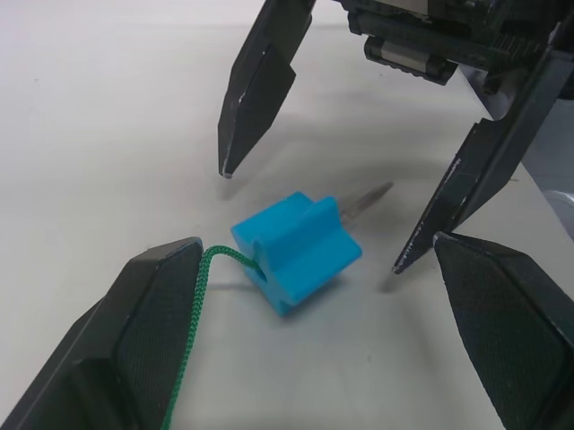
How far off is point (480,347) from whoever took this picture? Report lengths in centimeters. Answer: 7.9 cm
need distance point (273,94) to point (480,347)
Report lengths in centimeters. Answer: 11.2 cm
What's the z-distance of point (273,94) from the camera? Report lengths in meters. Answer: 0.143 m
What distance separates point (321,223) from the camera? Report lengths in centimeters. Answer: 10.9 cm
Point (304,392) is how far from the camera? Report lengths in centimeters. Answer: 10.5 cm
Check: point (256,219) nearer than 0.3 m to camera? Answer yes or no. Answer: yes
